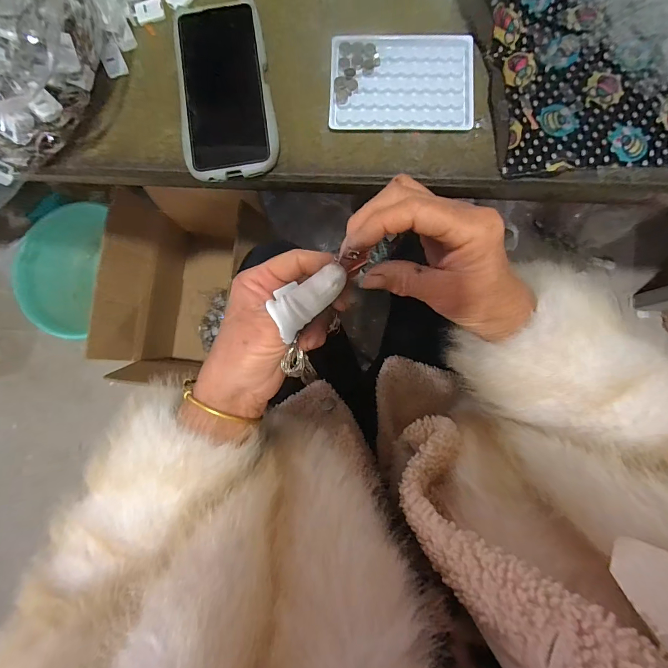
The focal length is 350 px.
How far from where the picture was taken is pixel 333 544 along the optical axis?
183 millimetres

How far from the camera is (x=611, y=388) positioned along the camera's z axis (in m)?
0.237

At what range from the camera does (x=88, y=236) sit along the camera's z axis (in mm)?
1047

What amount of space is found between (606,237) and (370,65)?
880 millimetres

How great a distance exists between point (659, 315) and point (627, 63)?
3.118 ft

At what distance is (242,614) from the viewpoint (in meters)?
0.147

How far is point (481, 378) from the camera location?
268mm

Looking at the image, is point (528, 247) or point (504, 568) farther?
point (528, 247)

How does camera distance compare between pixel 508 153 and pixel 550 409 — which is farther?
pixel 508 153

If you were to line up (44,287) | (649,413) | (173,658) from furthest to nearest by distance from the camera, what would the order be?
(44,287)
(649,413)
(173,658)

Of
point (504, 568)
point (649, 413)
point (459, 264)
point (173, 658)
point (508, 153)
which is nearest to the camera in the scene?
point (173, 658)

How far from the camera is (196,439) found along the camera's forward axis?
237mm

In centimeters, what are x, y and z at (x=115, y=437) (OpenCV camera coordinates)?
(-15.9, 7.5, 25.8)

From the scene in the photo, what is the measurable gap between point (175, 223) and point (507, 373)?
0.914m

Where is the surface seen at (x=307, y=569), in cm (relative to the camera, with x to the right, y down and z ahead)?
(-1.3, 11.2, 16.8)

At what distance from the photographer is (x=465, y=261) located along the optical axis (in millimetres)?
213

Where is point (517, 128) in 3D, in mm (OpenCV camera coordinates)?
(165, -185, 317)

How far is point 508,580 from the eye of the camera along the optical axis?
0.505ft

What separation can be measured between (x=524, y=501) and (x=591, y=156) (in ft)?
0.980

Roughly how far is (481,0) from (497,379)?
34.7 cm

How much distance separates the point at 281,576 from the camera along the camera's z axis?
6.48 inches

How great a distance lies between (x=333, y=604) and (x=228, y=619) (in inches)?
1.75

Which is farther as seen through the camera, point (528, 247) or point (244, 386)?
point (528, 247)
